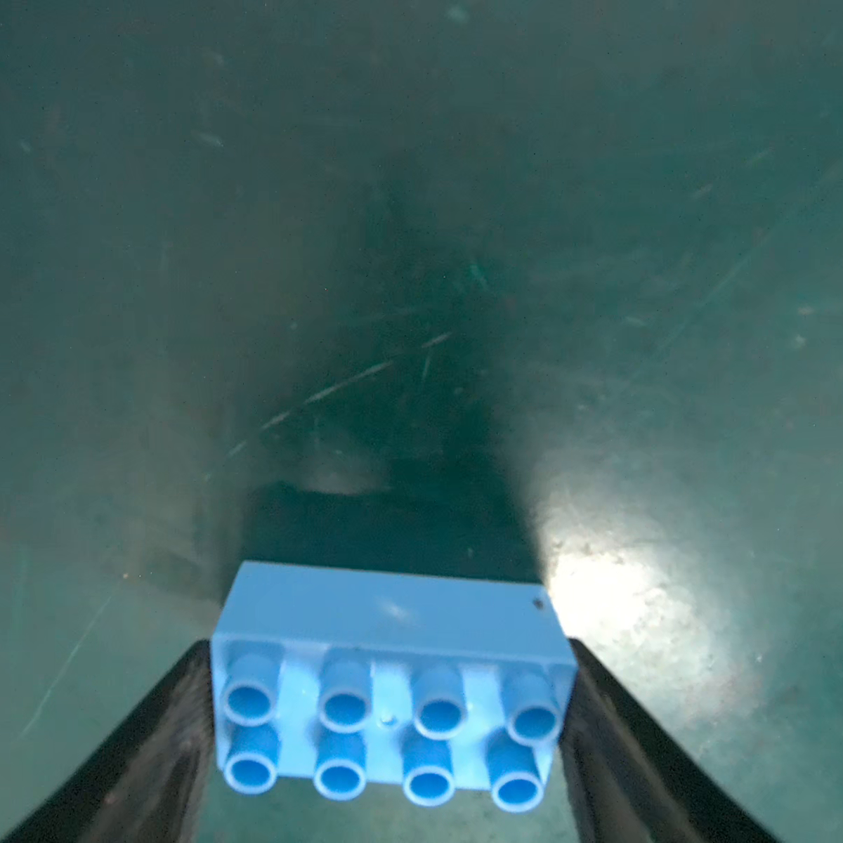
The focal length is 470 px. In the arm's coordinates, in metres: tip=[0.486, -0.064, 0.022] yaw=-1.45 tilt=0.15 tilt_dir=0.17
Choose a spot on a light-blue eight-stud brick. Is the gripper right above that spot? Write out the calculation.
Light-blue eight-stud brick: pixel (390, 700)
Where the gripper would land: (387, 678)
Gap right in the picture ≈ 0.000 m
Gap up in the picture ≈ 0.010 m, after correcting for the viewing angle (in raw pixels, the point is below the landing spot)
Picture right, in the arm's axes = (cos(yaw), sin(yaw)) = (cos(-1.45), sin(-1.45)) = (0.121, -0.993)
Picture up, in the arm's axes = (-sin(yaw), cos(yaw)) = (0.993, 0.121)
Move = gap right × picture right + gap up × picture up = 0.000 × (0.121, -0.993) + 0.010 × (0.993, 0.121) = (0.010, 0.001) m
Goal = tip + move = (0.486, -0.064) + (0.010, 0.001) = (0.496, -0.063) m
Length of the move = √(0.010² + 0.001²) = 0.010 m
Lined up (within 0.02 m)? 0.010 < 0.02, so yes
